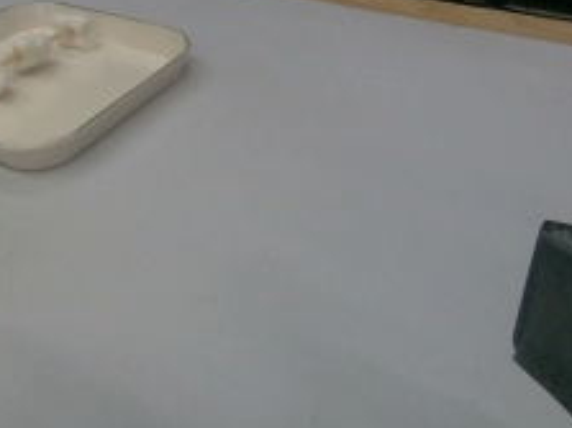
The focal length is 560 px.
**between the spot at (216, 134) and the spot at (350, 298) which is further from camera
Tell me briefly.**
That's the spot at (216, 134).

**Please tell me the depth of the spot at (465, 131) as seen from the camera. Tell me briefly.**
Its depth is about 12.2 inches.

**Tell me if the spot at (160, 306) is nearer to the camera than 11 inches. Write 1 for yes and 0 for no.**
1

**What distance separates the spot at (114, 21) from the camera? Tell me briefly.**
Roughly 14.0 inches from the viewpoint.

